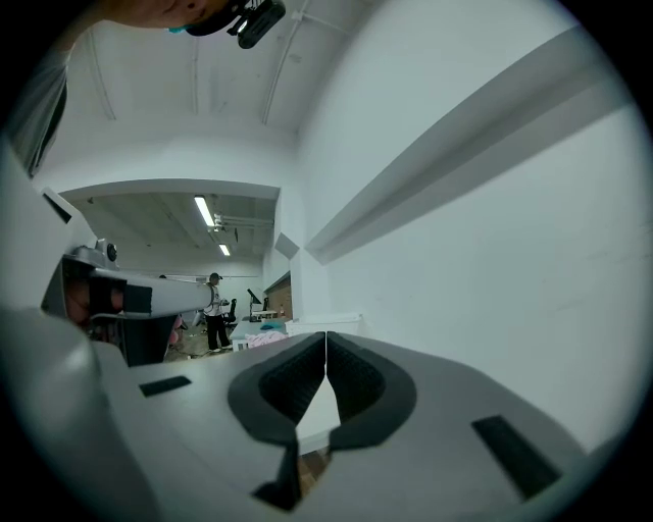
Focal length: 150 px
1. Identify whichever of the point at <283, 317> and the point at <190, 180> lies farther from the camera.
point at <283, 317>
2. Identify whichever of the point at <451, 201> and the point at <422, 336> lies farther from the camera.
point at <422, 336>
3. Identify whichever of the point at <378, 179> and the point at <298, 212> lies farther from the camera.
point at <298, 212>
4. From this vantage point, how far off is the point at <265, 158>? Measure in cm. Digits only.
136.8
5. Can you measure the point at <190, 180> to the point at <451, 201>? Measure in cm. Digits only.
180.5
